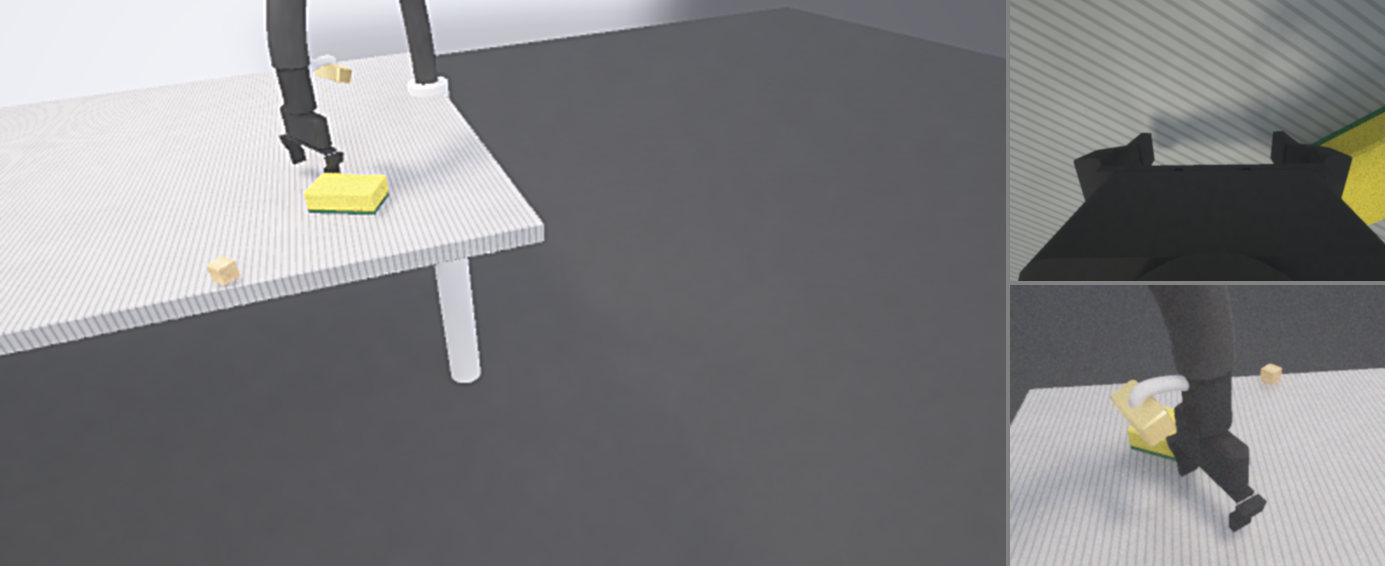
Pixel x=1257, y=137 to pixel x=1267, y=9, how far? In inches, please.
3.7
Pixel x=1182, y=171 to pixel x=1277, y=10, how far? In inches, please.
4.8
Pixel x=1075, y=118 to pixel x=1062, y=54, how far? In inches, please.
2.0
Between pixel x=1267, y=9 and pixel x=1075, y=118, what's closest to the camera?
pixel x=1267, y=9
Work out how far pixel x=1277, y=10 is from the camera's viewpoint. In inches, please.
4.3
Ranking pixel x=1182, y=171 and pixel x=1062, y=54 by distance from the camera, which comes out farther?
pixel x=1062, y=54
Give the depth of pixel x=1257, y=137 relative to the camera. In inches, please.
5.9
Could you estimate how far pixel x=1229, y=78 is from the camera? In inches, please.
5.2
